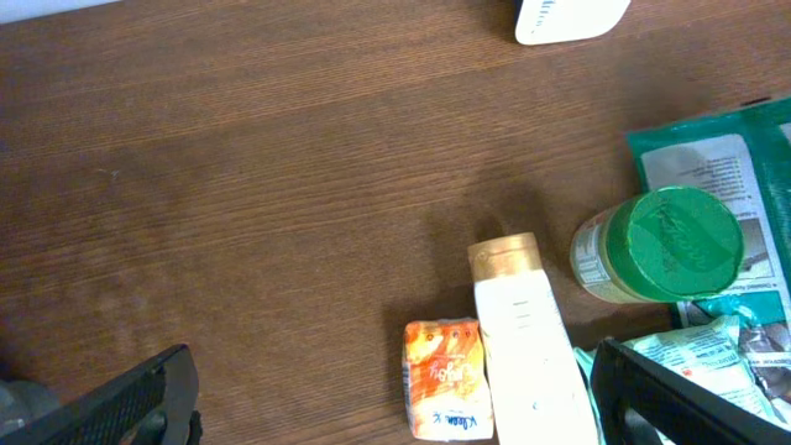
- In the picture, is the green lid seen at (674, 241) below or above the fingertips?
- Above.
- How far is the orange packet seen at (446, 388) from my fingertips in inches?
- Around 7.3 in.
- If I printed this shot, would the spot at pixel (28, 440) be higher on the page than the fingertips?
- No.
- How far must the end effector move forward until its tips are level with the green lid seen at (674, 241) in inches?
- Around 5.1 in.
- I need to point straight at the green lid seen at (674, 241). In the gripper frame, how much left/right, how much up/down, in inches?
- 6.2 in to the right, 1.4 in down.
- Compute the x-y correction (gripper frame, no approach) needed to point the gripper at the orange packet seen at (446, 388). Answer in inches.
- 1.3 in to the right, 5.5 in down.
